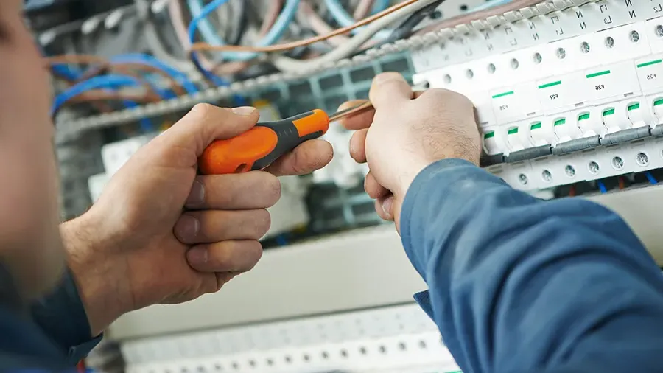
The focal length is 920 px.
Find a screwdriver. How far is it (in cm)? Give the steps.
Location: (267, 141)
Edges: (198, 168), (369, 103)
Span in the image = sqrt((369 - 198)**2 + (168 - 103)**2) = 183 px
Physical span ~ 10.8 cm
Depth = focal length * physical span / span in the image = 920 * 10.8 / 183 = 54.3 cm
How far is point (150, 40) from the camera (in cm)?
70.5
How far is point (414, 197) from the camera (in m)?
0.50
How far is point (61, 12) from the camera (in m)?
0.76
